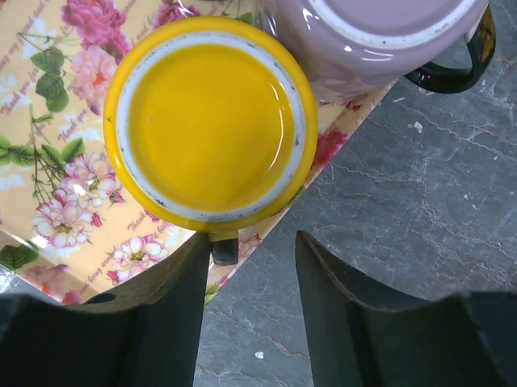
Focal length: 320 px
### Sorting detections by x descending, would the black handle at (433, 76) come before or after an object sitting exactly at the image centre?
Before.

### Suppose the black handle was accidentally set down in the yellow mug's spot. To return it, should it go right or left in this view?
Right.

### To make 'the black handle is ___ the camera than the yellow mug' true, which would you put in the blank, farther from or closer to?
Farther from.

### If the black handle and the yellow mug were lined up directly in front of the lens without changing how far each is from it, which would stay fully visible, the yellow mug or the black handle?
The yellow mug.

